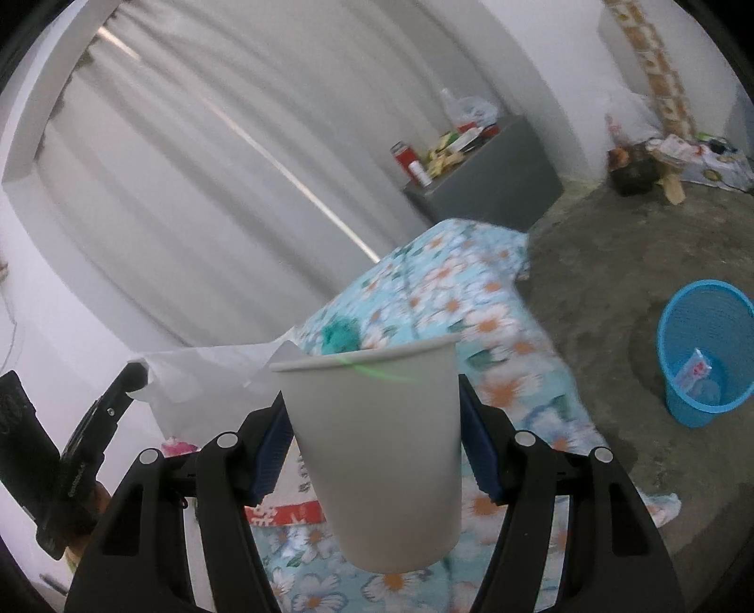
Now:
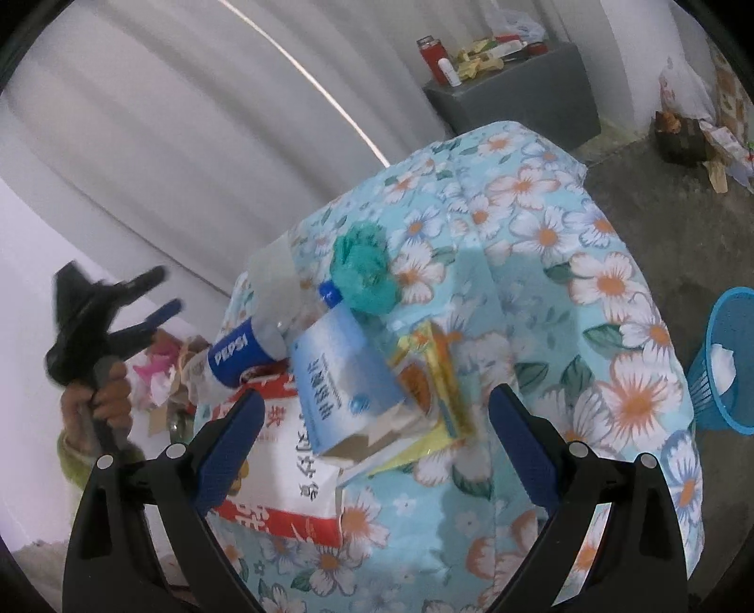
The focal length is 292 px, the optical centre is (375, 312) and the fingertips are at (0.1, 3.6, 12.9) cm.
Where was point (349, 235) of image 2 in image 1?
[330, 325]
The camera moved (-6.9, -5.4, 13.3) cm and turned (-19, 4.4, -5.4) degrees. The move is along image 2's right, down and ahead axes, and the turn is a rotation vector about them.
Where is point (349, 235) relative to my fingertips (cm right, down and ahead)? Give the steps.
Match in image 1: (330, 325)
Lens distortion: small
Corrected for the turn = (330, 325) rotated by (19, -4.4, 5.4) degrees = (308, 219)
Disparity in x = 308 − 349 = -41 px
Pixels from centre = 308 − 375 = -67 px
Depth = (focal length × move right − pixels from centre × move ahead) / disparity = (292 × (-6.9) − (-67) × 13.3) / (-41) = (-2014.8 − (-891.1)) / (-41) = -1123.7 / (-41) = 27.4 cm
Right of the camera ≈ -2.4 cm
Down from the camera ≈ -7.4 cm
From the fingertips = (right, down, depth) − fingertips = (-2.4, -7.4, 27.4) − (0.1, 3.6, 12.9) = (-2.5, -11.0, 14.5) cm
Between the fingers? no
